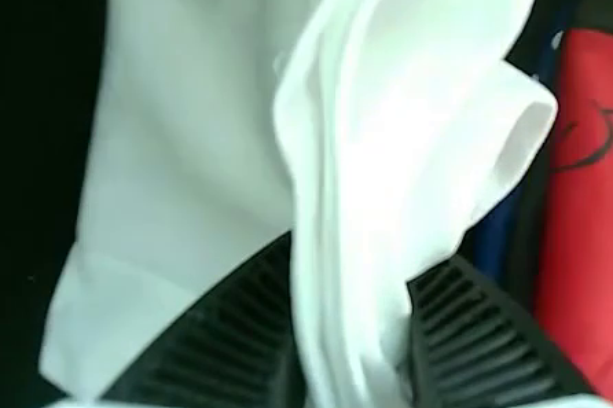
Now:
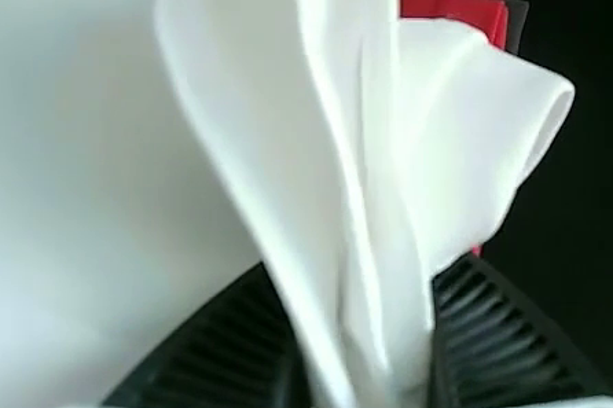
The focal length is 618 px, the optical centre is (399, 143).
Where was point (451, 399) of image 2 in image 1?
on the gripper
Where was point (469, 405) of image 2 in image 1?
on the gripper
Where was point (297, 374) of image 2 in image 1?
on the gripper
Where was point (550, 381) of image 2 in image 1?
on the gripper
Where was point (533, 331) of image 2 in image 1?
on the gripper
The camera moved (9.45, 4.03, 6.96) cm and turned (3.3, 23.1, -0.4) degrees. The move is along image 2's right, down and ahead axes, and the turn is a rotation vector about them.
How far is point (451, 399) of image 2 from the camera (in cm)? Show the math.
Same point in image 1: it moves with the camera, so can't triangulate
Estimated depth ≈ 8.5 cm
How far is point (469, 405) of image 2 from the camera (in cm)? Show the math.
Same point in image 1: it moves with the camera, so can't triangulate
Estimated depth ≈ 8.3 cm
